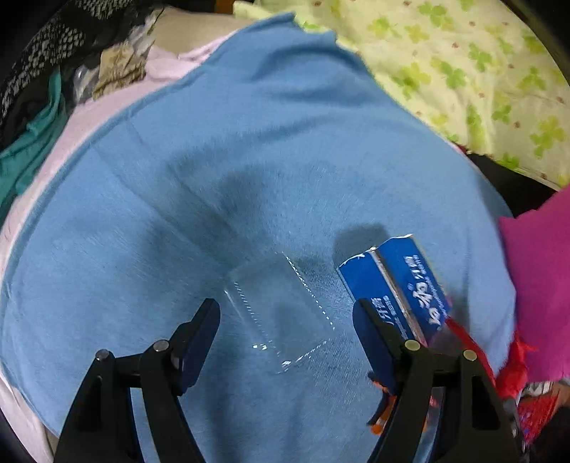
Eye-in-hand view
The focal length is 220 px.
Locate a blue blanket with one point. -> (221, 150)
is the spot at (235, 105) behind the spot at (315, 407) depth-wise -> yes
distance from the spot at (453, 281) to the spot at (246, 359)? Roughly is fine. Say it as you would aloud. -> twenty-four centimetres
